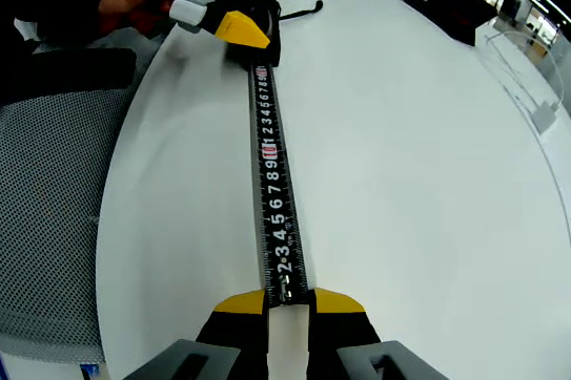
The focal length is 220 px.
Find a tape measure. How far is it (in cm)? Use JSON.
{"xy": [285, 282], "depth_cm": 11.0}
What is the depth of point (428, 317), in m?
0.107
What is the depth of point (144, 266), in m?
0.131
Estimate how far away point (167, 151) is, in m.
0.171
